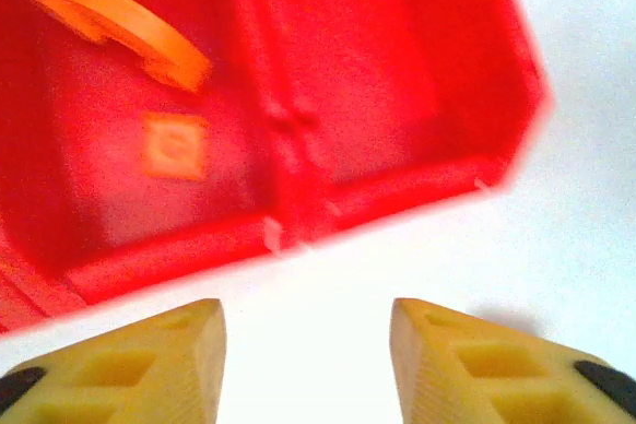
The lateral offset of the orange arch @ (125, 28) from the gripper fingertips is 81 millimeters left.
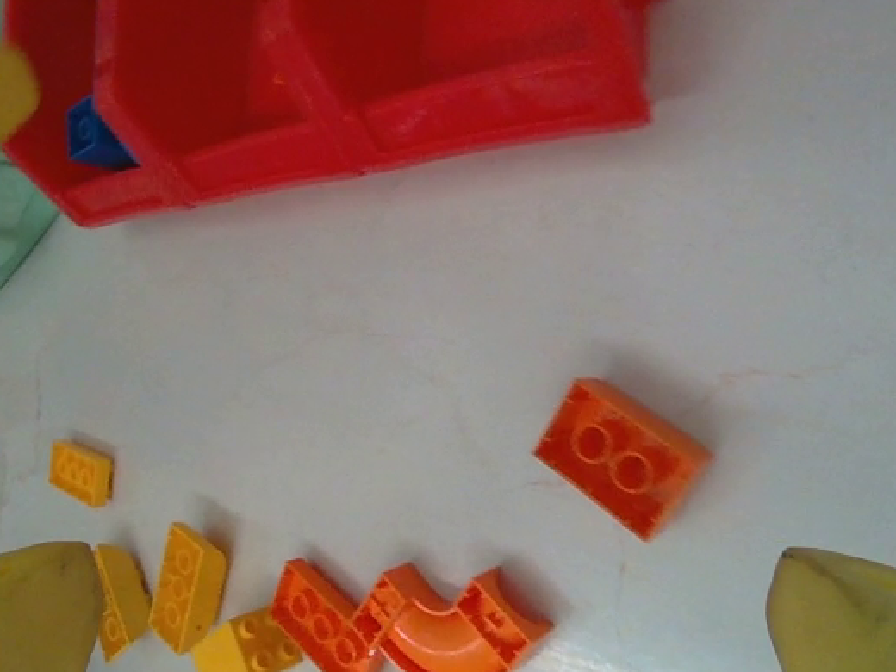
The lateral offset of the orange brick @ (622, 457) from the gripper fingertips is 61 millimeters right.
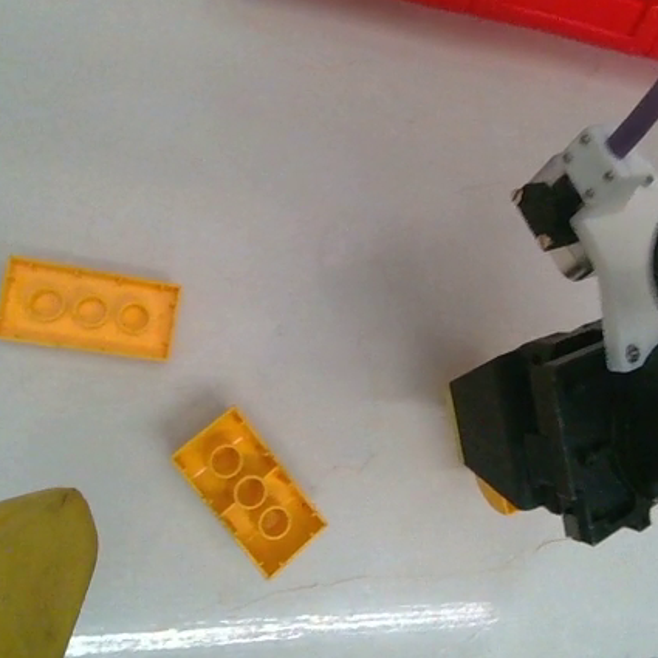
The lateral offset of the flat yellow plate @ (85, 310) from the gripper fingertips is 120 millimeters left.
